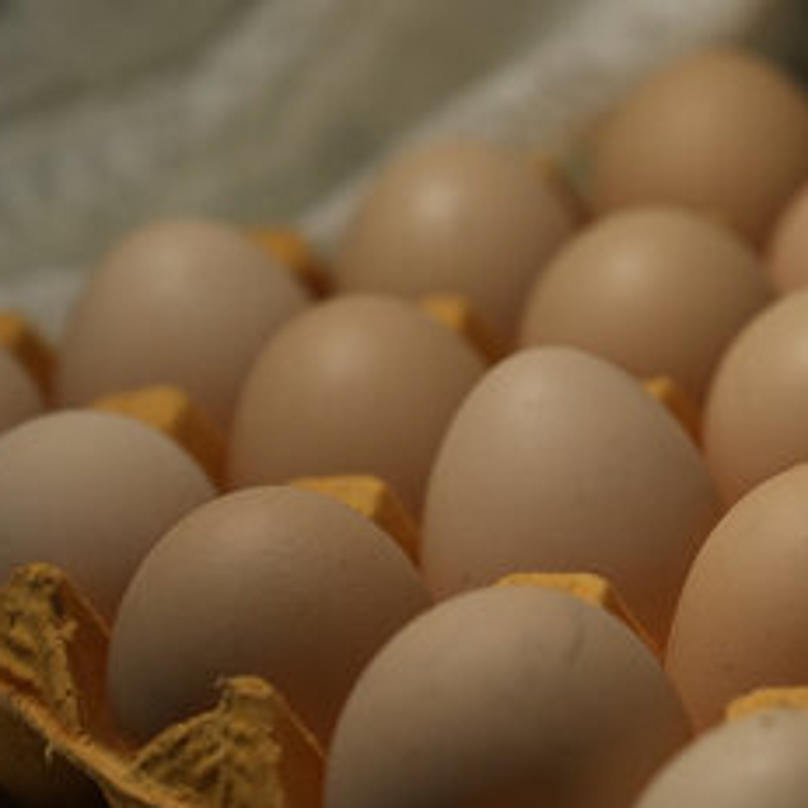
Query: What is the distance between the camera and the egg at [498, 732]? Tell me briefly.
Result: Maybe 18.3 inches.
